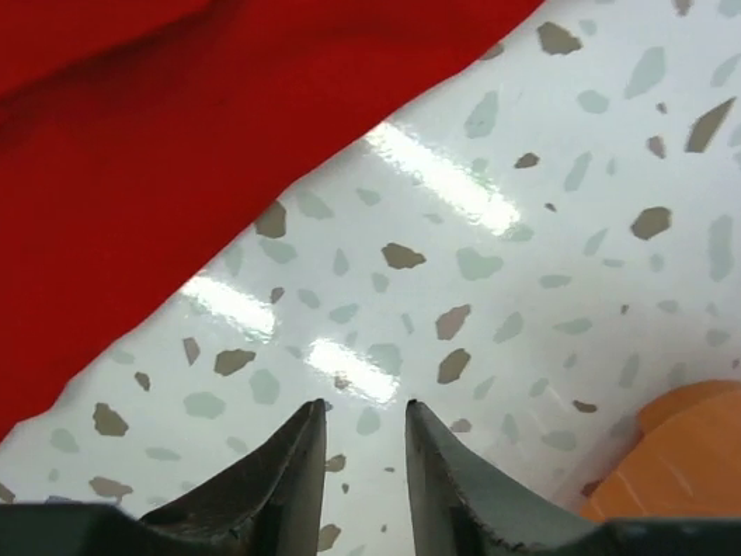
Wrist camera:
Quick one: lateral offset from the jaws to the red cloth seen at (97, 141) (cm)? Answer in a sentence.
The arm's lateral step to align the jaws with the red cloth seen at (97, 141) is 10.7 centimetres left.
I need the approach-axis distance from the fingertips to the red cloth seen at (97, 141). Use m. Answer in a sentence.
The remaining forward travel before the fingers are even with the red cloth seen at (97, 141) is 0.120 metres.
